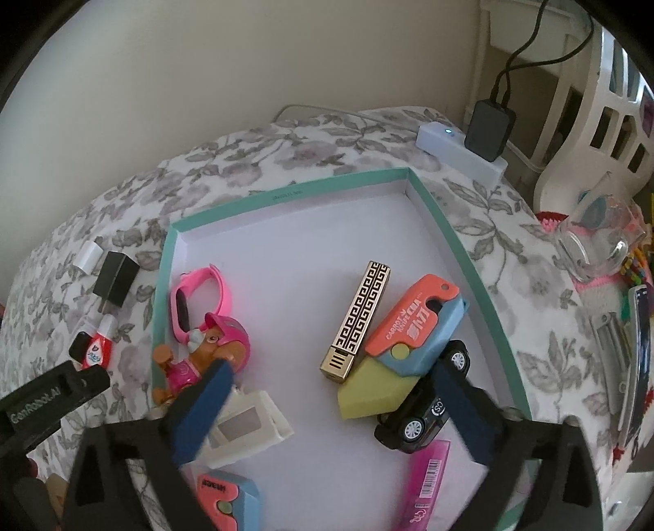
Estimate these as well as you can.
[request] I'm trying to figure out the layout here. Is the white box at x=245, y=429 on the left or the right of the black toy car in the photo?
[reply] left
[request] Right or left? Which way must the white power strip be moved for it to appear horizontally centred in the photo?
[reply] left
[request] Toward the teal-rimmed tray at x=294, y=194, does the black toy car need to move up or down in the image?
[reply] up
